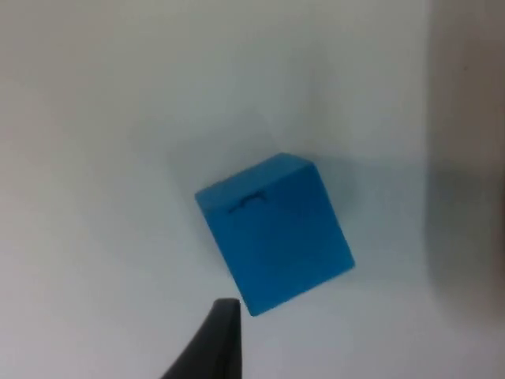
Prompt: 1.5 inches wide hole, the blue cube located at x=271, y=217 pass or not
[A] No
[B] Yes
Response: A

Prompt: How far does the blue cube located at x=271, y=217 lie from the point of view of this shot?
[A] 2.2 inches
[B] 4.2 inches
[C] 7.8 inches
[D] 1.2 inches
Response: C

